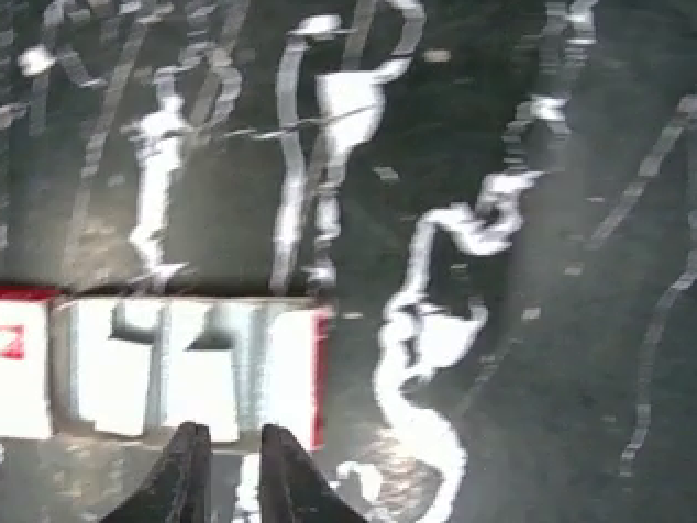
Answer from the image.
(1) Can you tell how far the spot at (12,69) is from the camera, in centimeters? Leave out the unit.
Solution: 21.6
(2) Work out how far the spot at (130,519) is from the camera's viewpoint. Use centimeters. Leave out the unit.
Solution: 9.6
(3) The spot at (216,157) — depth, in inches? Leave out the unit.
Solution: 8.5
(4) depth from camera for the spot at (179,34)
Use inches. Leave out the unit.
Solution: 8.3
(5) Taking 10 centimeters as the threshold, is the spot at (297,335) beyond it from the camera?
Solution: Yep
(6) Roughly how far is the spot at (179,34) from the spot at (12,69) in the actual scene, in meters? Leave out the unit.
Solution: 0.045
